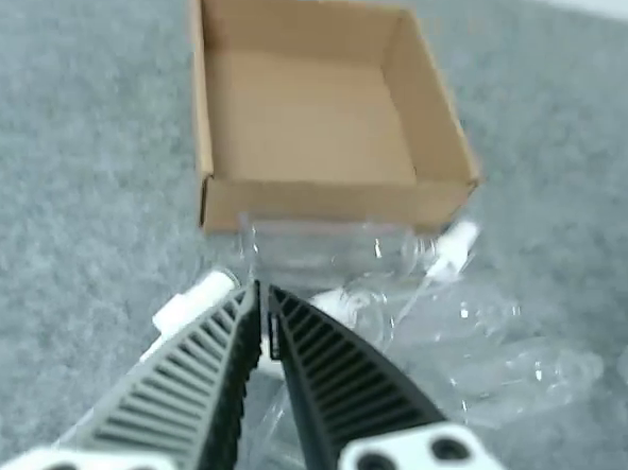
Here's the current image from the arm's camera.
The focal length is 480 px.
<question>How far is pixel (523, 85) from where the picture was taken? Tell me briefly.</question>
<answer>46 centimetres from the camera.</answer>
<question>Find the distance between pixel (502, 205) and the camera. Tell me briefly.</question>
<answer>36 centimetres, roughly.</answer>
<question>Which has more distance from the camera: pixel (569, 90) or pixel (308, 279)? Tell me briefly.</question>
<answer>That would be pixel (569, 90).</answer>
